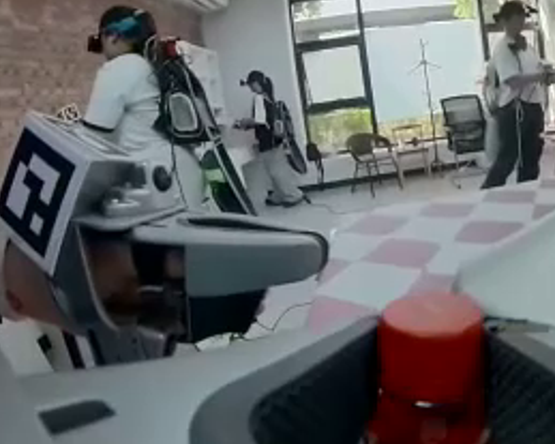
<question>Which is the more faraway one, the small bottle at (423, 440) or the spot at pixel (410, 104)?</question>
<answer>the spot at pixel (410, 104)</answer>
<question>Of the spot at pixel (307, 67) and the spot at pixel (223, 258), which has the smaller depth?</question>
<answer>the spot at pixel (223, 258)</answer>
<question>Distance from camera to the spot at pixel (238, 114) minus distance to the spot at pixel (206, 269): what is it?</question>
<answer>approx. 4.22 m</answer>
<question>If I'm looking through this camera, how far away is the spot at pixel (354, 206)?</question>
<answer>approx. 3.40 m</answer>
<question>What's the distance from my viewpoint to the spot at pixel (371, 48)?</question>
<answer>approx. 3.76 m</answer>
